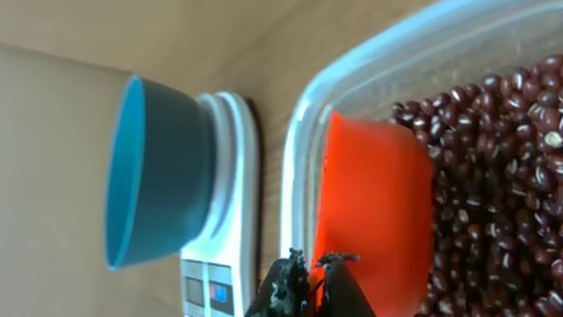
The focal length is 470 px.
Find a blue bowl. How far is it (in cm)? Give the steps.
Position in the image: (161, 165)
Edges: (148, 259), (172, 90)
Size in pixels = √((172 − 148)² + (259 − 90)²) = 171 px
Actual size ≈ 13.7 cm
Depth = focal length × actual size ÷ size in pixels = 470 × 13.7 ÷ 171 = 37.7 cm
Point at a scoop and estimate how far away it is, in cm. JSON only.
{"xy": [377, 174], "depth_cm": 12.6}
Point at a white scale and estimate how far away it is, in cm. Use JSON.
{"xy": [219, 254], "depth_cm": 39.8}
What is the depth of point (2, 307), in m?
1.01
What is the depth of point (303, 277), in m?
0.08
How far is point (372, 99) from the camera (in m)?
0.19
